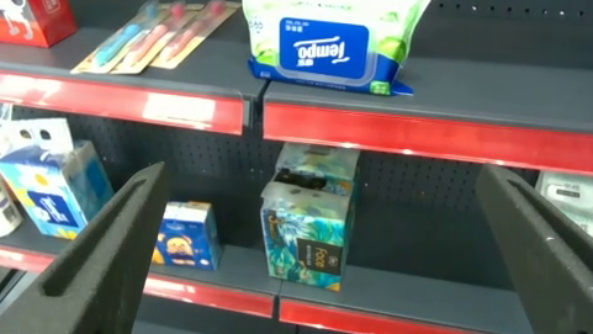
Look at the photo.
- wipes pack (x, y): column 340, row 40
